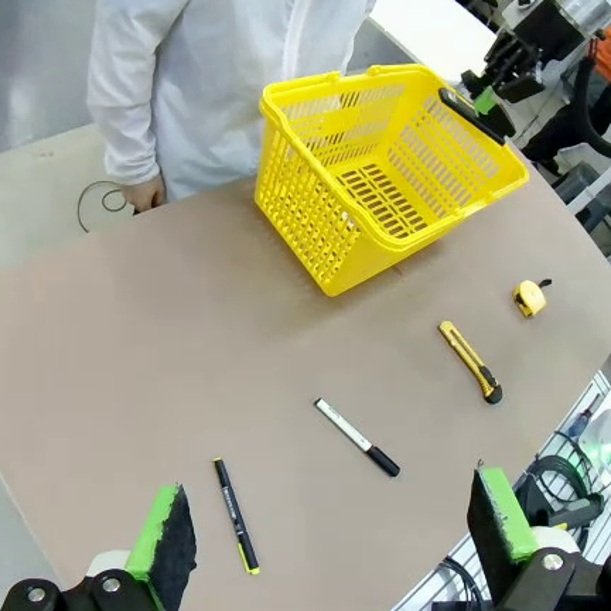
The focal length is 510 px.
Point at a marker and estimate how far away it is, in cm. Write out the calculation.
Location: (374, 453)
Edges: (315, 401), (398, 474)
Size in the image = √((398 − 315)² + (474 − 401)²) = 111 px
Actual size ≈ 13.9 cm
Depth = focal length × actual size / size in the image = 510 × 13.9 / 111 = 63.9 cm
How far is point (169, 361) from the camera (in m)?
0.58
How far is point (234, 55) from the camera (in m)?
0.62
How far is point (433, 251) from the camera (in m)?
0.81
